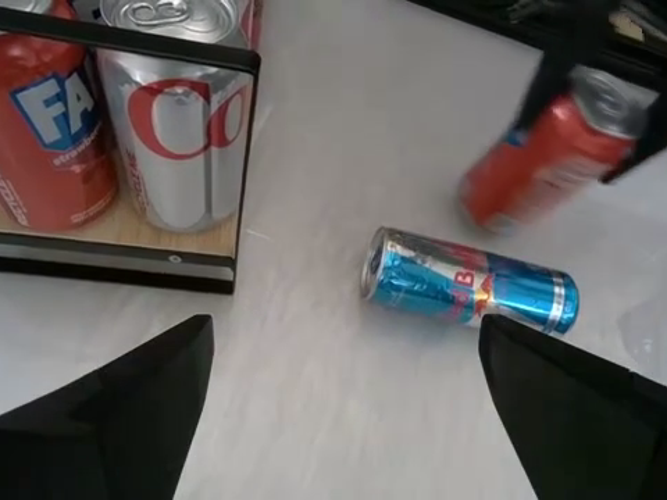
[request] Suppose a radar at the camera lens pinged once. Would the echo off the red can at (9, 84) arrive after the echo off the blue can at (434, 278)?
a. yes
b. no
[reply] b. no
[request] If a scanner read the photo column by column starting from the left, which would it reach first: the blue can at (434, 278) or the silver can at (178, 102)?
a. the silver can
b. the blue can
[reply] a. the silver can
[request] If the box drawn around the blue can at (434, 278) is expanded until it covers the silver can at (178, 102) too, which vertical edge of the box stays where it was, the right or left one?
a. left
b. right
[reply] b. right
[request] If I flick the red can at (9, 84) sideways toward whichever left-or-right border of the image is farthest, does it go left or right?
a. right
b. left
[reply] a. right
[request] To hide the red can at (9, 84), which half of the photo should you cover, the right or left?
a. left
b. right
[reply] a. left
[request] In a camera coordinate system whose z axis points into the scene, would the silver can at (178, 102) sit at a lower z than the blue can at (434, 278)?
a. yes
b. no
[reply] a. yes
